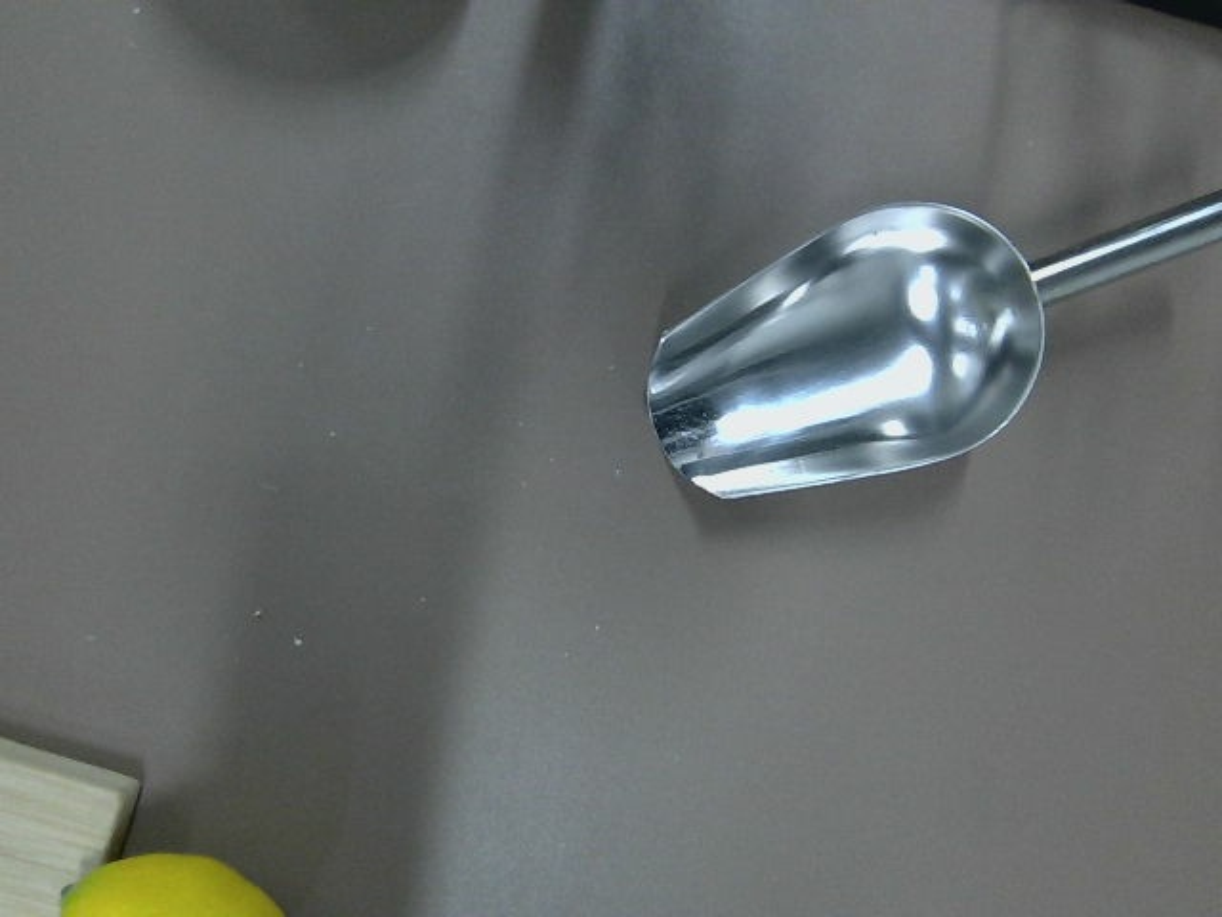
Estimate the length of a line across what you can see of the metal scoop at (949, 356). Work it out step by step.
Real size ≈ 9.3 cm
Endpoints: (911, 205), (972, 447)
Size in the image = sqrt((972 - 911)^2 + (447 - 205)^2) = 250 px
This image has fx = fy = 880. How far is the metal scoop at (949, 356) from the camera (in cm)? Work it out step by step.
Depth = focal length * real size / size in the image = 880 * 9.3 / 250 = 32.7 cm
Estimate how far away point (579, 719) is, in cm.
35.4
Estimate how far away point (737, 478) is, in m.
0.344
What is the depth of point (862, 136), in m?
0.371
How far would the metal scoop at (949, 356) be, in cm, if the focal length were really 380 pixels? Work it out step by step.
Depth = focal length * real size / size in the image = 380 * 9.3 / 250 = 14.1 cm
